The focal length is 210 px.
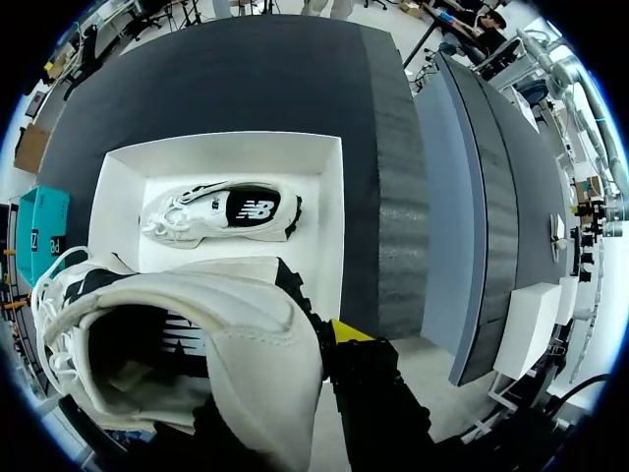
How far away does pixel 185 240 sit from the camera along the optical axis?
1.009 feet

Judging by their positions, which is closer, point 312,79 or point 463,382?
point 312,79

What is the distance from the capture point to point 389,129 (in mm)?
395

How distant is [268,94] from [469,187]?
2.055 feet

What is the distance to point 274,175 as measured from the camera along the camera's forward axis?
356 mm

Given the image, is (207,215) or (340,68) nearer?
(207,215)

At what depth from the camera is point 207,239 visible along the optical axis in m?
0.338

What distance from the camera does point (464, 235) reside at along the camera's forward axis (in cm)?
52.8

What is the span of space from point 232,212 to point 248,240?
5.9cm

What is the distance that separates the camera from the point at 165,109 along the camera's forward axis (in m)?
0.332

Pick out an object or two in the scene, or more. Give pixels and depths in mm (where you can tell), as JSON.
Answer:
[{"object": "shoebox", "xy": [324, 156], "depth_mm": 283}, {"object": "shoe", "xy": [196, 324]}]

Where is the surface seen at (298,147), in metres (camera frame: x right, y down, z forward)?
(-0.019, -0.125, 0.258)

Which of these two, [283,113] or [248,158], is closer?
[248,158]

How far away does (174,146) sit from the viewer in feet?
0.730

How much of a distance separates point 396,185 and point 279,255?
26.8 centimetres

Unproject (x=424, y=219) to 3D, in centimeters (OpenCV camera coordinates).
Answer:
(23.8, -4.6, 39.6)

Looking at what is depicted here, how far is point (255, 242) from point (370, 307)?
0.803 ft

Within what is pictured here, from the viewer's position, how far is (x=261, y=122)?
0.362 metres
